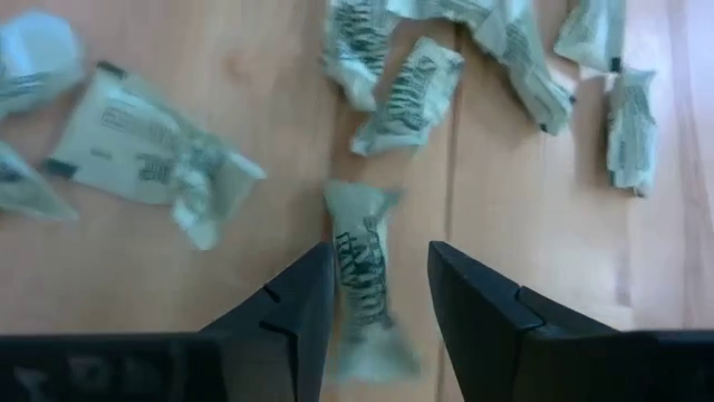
Of the point at 481,78 and the sachet near 362,259, the camera is farther from the point at 481,78.
From the viewpoint of this photo, the point at 648,89 is 152 mm away.
Along the optical axis, the point at 555,213 is offset behind the point at 344,260 by 37 mm.
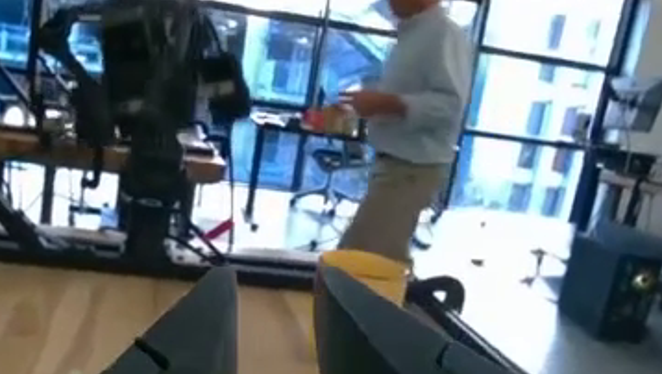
Of the point at 363,343 and the point at 592,252, the camera is farther from the point at 592,252.
From the viewpoint of this photo, the point at 624,152 is 4025 mm away.
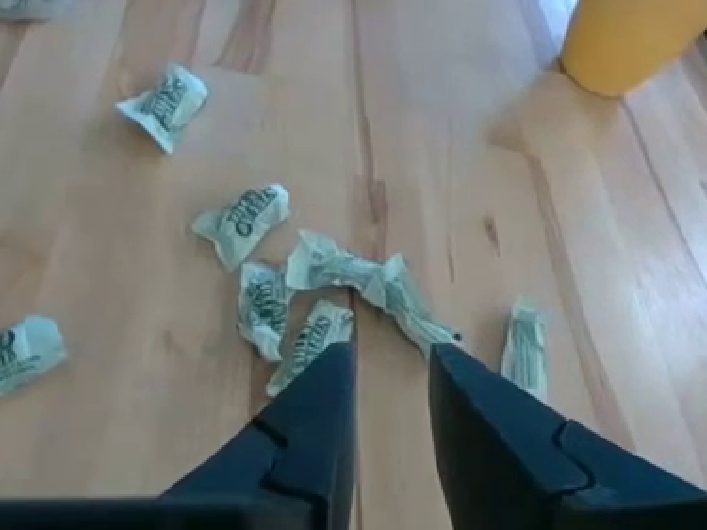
Of the orange cup near 649,6 and the point at 362,200, the camera is farther from the orange cup near 649,6.
From the viewpoint of this photo, the point at 464,295 is 310 mm away.
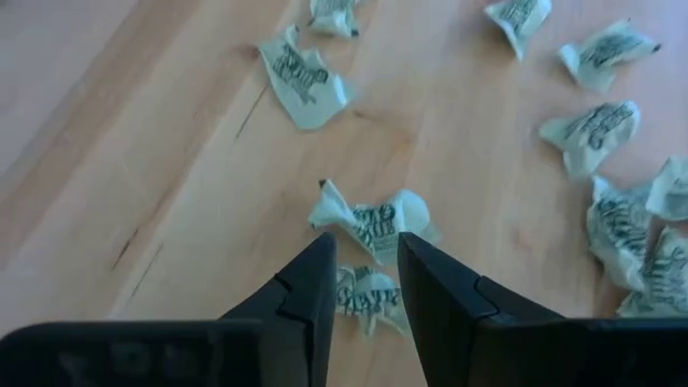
Of the crumpled sachet near 371,219 and the point at 62,357, the camera is farther from the crumpled sachet near 371,219.
From the viewpoint of this photo, the point at 634,369 is 37 mm away.
